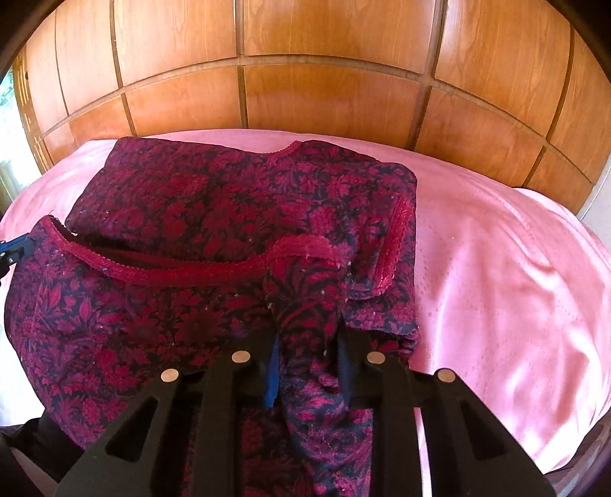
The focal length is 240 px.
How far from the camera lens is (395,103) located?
15.60 inches

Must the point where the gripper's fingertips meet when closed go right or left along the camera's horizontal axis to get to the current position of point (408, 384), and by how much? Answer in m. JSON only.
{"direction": "right", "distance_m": 0.031}

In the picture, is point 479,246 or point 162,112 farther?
point 162,112

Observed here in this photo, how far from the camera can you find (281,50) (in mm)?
334

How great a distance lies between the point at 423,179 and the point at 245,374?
370 mm

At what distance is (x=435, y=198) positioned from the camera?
0.967 feet

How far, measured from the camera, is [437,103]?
1.207ft

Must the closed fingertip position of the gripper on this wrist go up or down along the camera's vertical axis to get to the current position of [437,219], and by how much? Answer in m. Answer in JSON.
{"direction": "up", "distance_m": 0.079}

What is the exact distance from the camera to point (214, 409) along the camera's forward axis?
51mm

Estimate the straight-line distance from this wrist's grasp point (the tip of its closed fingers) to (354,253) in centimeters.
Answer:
5.0

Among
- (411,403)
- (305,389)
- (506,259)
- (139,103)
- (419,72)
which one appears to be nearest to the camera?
(411,403)

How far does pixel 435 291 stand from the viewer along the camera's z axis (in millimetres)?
190

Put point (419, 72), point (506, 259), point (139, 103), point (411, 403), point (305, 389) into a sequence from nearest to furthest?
point (411, 403) < point (305, 389) < point (506, 259) < point (419, 72) < point (139, 103)

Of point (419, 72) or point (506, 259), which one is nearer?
point (506, 259)

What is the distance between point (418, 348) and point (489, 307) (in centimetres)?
10.6

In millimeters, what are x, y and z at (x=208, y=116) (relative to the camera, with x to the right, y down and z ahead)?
(-231, -329, 462)

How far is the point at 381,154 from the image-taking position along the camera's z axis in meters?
0.39

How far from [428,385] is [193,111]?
634mm

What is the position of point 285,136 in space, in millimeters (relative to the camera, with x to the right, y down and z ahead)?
(-39, -231, 425)

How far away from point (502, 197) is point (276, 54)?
52.6cm

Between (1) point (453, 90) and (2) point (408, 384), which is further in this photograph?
(1) point (453, 90)

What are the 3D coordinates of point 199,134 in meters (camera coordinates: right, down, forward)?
(-0.237, -0.267, 0.444)

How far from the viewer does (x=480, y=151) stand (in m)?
0.42

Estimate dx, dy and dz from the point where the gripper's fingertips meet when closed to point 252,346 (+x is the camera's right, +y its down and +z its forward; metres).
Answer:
(-0.021, -0.003, -0.048)

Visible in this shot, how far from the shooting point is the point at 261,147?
0.39 metres

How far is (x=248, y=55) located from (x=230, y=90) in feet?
0.31

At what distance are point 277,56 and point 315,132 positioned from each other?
7.71 inches
